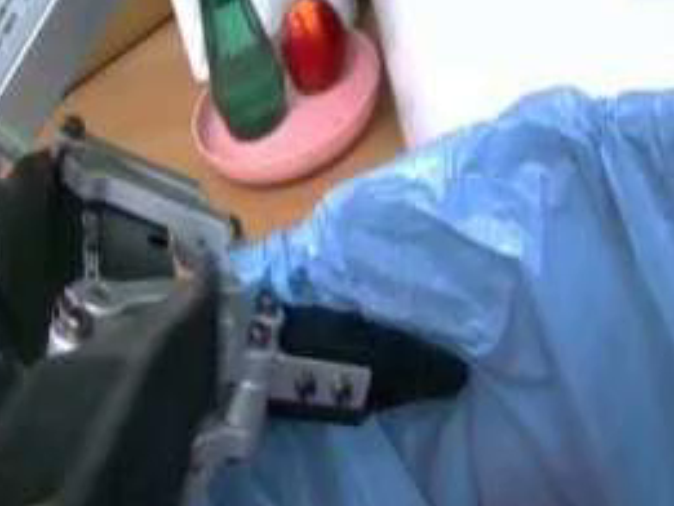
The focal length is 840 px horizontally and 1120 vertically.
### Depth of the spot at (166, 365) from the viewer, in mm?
105

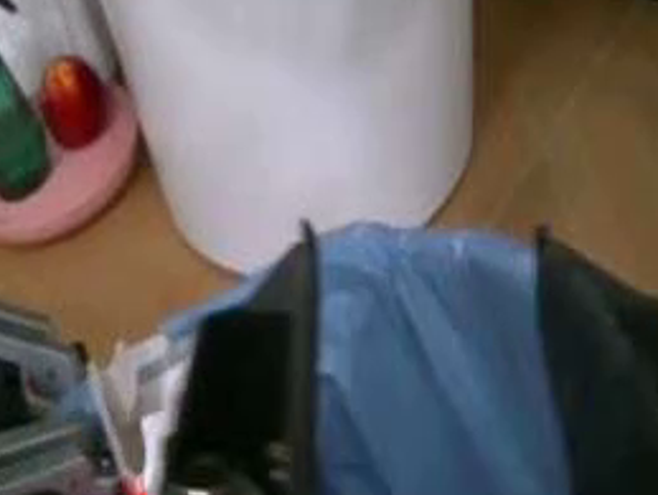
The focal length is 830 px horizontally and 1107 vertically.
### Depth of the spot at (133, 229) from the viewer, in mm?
894

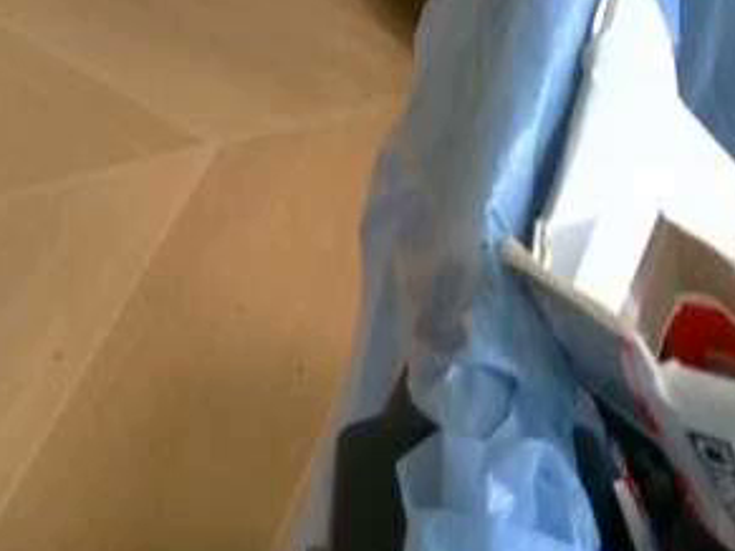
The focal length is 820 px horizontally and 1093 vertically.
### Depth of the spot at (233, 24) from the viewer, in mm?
645

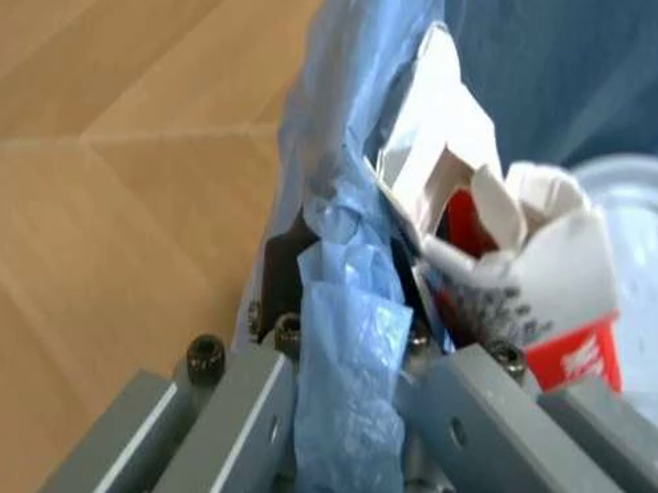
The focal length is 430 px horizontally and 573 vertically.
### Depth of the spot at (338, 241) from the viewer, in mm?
103

